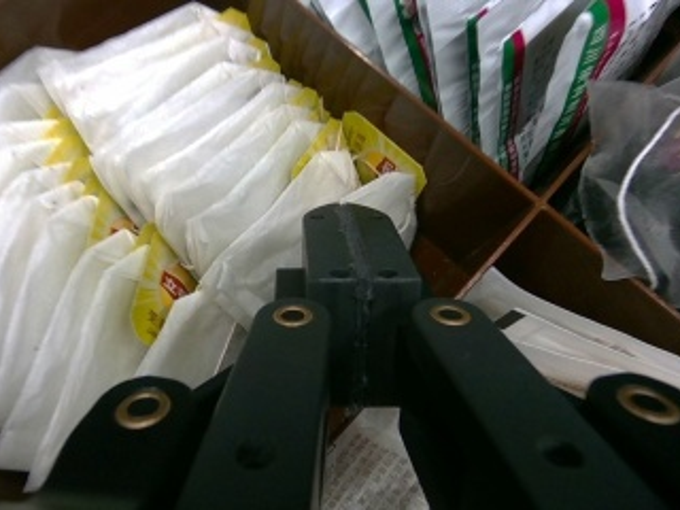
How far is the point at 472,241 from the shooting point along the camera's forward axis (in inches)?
5.20

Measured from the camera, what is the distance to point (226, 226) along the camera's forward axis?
0.373 ft

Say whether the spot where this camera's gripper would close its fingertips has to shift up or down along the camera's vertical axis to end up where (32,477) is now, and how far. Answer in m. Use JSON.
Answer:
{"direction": "down", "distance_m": 0.044}

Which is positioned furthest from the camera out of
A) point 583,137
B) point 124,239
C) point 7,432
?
point 583,137

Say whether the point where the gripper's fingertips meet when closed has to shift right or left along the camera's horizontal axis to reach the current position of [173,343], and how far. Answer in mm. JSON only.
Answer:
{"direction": "left", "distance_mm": 41}

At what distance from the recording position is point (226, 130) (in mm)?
120

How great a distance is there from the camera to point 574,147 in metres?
0.139

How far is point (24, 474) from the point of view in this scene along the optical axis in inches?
3.73

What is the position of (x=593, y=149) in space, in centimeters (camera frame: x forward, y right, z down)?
(10.8, 5.8, -2.4)

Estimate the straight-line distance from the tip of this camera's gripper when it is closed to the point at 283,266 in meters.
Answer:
0.018

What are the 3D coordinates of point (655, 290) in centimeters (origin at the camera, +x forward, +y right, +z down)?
(10.2, 6.7, 0.7)

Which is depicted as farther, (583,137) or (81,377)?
(583,137)

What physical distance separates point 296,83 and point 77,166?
0.066m

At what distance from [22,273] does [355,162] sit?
3.65 inches

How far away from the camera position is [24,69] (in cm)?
11.6

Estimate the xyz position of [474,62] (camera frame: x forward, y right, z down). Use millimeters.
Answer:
(118, 34, -48)

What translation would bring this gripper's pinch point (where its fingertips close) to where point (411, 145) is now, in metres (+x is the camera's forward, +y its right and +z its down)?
(0.015, 0.017, -0.032)

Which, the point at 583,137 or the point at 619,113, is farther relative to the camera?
the point at 583,137

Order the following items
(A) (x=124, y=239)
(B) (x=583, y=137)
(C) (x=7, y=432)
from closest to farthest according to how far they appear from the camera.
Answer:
(C) (x=7, y=432) < (A) (x=124, y=239) < (B) (x=583, y=137)

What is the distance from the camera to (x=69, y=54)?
0.123 meters

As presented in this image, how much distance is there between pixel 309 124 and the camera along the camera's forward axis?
129mm

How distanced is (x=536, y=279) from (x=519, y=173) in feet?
0.119

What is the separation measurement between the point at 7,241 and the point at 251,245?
57 millimetres

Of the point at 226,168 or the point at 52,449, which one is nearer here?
the point at 52,449

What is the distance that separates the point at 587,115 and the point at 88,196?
0.137 metres

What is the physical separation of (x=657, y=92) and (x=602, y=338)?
54 mm

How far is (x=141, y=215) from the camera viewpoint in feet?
0.386
